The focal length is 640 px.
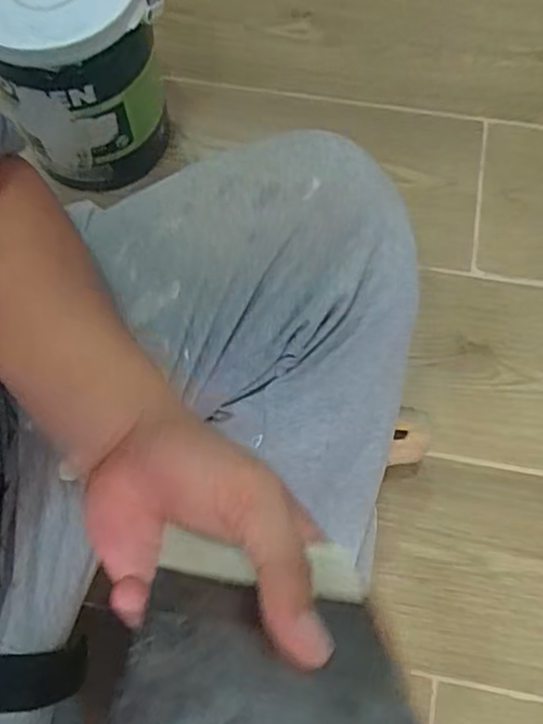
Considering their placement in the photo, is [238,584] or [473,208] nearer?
[238,584]

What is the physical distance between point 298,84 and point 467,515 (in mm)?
540

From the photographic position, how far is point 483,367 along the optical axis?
67.6cm

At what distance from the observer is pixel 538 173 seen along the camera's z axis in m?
0.750

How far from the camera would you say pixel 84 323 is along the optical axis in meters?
0.327

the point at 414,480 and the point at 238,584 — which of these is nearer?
the point at 238,584

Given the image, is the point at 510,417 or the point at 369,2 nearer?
the point at 510,417

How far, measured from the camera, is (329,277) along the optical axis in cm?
38.8

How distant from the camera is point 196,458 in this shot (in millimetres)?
253

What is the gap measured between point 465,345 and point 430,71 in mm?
364

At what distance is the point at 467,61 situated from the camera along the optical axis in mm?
806

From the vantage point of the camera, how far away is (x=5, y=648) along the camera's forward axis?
368 mm

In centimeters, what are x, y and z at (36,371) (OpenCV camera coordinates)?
(-12.1, 0.5, 32.3)

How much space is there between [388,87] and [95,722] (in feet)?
2.413

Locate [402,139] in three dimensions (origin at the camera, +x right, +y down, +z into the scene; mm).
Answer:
(151, -259, 763)

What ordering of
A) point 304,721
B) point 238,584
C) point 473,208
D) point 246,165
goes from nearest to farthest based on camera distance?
point 304,721, point 238,584, point 246,165, point 473,208

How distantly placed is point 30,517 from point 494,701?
44.9 cm

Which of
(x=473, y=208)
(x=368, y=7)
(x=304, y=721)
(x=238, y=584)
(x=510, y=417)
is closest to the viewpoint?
(x=304, y=721)

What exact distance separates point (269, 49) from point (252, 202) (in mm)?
523

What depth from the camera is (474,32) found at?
0.818 meters

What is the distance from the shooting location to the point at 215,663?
0.211m

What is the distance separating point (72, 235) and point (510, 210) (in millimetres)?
539

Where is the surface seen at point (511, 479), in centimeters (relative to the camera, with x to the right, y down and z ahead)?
(23.5, 11.6, 64.2)
